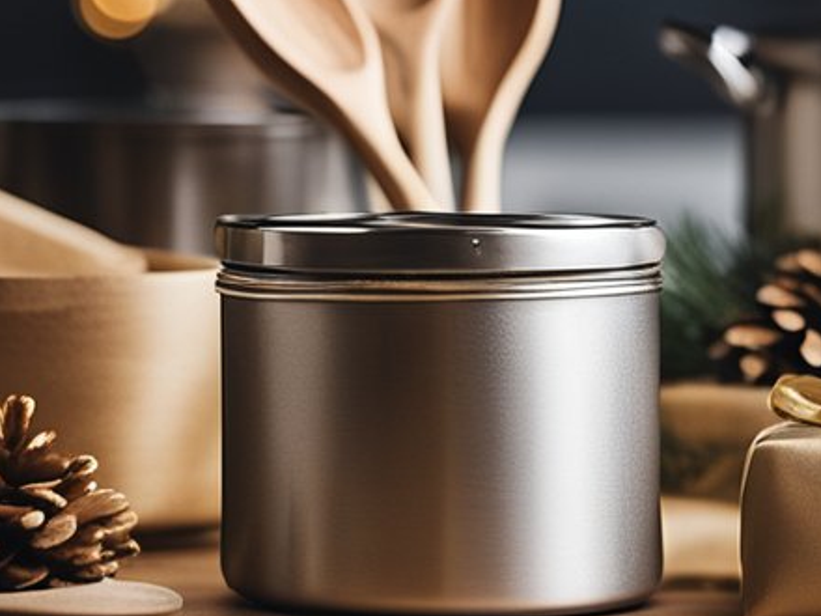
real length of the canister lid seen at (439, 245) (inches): 5.3
